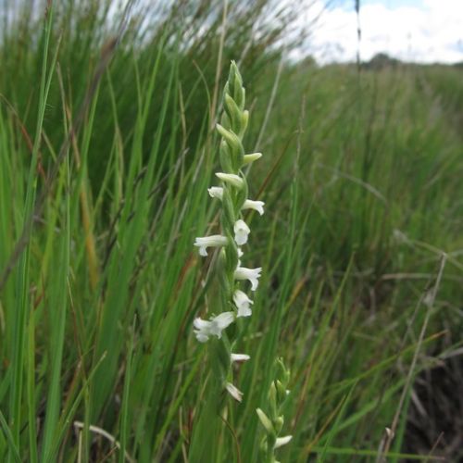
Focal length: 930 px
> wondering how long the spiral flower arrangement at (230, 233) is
Approximately 0.093 meters
